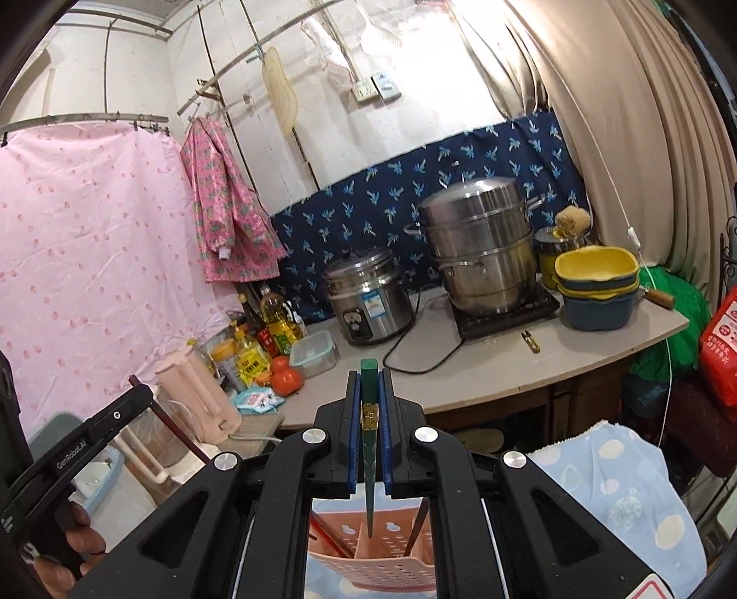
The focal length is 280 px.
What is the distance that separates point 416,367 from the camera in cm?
69.9

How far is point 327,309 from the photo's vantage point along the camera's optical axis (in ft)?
4.112

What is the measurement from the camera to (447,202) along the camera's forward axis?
0.598m

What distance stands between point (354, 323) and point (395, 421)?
2.505ft

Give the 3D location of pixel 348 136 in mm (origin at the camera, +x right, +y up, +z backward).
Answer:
(-90, 692, -989)

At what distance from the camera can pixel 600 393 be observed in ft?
1.939

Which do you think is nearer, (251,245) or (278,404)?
(278,404)

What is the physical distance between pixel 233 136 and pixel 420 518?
1.472m

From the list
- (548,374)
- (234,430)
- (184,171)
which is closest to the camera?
(548,374)

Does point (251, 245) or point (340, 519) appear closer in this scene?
point (340, 519)

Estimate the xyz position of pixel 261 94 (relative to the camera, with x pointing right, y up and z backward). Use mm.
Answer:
(-491, 972, -945)

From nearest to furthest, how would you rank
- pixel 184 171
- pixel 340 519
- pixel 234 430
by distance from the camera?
pixel 340 519, pixel 234 430, pixel 184 171

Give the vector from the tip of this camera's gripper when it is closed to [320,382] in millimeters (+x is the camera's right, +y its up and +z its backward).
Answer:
(-145, -171, -668)

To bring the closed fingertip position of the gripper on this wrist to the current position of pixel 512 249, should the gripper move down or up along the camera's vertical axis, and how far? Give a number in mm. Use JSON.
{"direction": "up", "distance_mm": 179}

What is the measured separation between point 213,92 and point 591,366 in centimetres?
172.2

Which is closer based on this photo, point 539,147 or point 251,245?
point 539,147

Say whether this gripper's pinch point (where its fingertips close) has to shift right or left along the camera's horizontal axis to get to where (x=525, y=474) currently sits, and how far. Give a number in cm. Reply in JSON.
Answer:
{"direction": "right", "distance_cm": 3.8}

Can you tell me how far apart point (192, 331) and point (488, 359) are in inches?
38.17

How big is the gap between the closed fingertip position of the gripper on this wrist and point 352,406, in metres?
0.036

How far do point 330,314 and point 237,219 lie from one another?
57.2 cm

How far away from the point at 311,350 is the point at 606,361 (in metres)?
0.793

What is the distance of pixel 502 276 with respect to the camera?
0.627 metres

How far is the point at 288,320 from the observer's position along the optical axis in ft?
3.334

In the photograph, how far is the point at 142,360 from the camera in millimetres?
655

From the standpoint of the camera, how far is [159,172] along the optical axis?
2.647ft

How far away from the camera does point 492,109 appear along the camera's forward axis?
836 mm

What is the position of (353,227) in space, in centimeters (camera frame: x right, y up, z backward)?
(-6.5, 30.6, -103.0)
